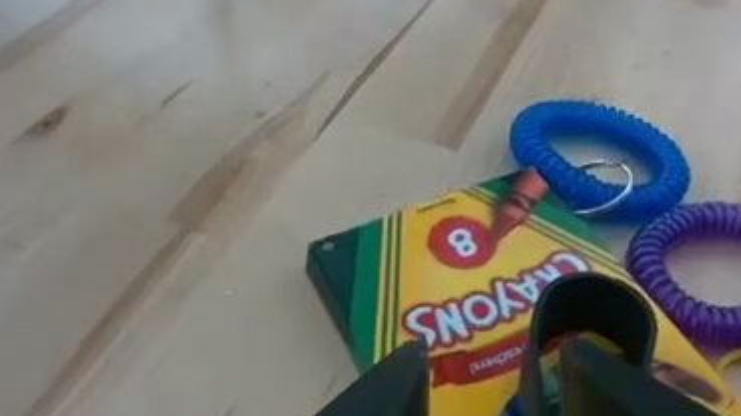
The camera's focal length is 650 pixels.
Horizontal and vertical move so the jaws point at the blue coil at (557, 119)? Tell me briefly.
About 2.8 centimeters right and 2.3 centimeters up.

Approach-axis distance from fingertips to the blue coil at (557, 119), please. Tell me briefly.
11.8 centimeters along the approach axis.

